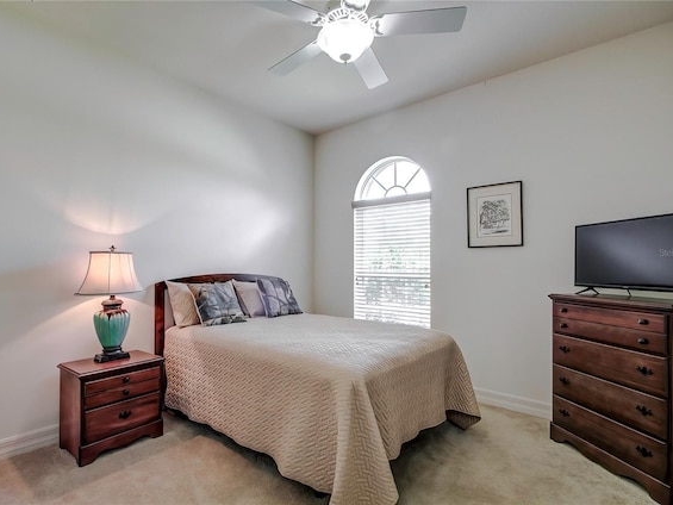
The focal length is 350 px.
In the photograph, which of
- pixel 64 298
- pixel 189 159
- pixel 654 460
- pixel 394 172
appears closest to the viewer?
pixel 654 460

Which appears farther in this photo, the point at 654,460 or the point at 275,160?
the point at 275,160

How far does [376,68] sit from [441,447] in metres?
2.61

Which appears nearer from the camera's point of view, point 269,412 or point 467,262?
point 269,412

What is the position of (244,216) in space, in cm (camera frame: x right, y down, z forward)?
(-101, -40, 381)

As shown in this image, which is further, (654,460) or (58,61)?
(58,61)

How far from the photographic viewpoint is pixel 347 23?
75.4 inches

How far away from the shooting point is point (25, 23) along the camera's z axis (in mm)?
2342

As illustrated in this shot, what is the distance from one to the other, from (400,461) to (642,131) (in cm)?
285

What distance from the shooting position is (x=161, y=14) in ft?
7.75

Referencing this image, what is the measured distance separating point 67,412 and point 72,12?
106 inches

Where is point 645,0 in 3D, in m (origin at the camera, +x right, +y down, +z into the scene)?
(1.95, -1.60, 2.34)

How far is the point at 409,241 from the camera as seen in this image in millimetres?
3895

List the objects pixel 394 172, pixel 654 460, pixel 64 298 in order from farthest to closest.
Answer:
pixel 394 172
pixel 64 298
pixel 654 460

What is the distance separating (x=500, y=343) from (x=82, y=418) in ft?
10.6

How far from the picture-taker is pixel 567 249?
2.92 m

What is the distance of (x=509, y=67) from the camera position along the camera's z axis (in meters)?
3.10

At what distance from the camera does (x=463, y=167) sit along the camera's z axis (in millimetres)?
3475

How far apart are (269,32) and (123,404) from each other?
2.76 m

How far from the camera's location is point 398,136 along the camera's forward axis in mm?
3902

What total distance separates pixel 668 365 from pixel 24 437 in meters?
3.86

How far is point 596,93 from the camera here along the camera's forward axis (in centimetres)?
283

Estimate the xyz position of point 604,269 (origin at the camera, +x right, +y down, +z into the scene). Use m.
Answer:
(1.79, 0.11, 2.45)
